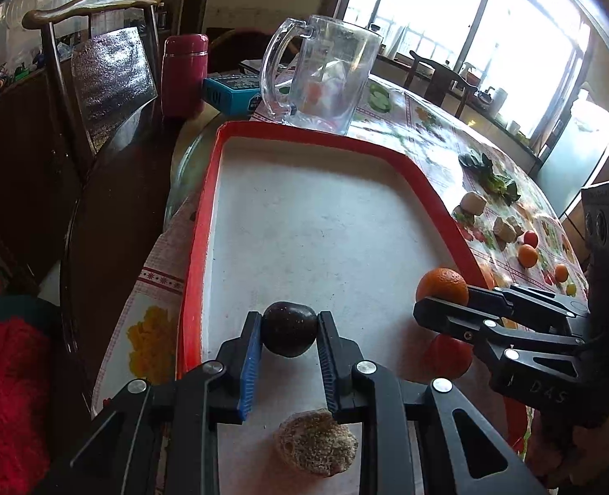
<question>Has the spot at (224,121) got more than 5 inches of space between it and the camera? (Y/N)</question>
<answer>Y</answer>
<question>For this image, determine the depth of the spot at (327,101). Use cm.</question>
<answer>About 24.0 centimeters</answer>
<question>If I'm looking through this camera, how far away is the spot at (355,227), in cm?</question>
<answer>About 20.1 centimeters</answer>
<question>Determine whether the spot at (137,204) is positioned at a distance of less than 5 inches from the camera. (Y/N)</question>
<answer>N</answer>
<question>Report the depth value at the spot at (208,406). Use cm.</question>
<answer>About 5.8 centimeters</answer>
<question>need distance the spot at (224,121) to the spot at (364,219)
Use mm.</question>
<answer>About 210 millimeters</answer>
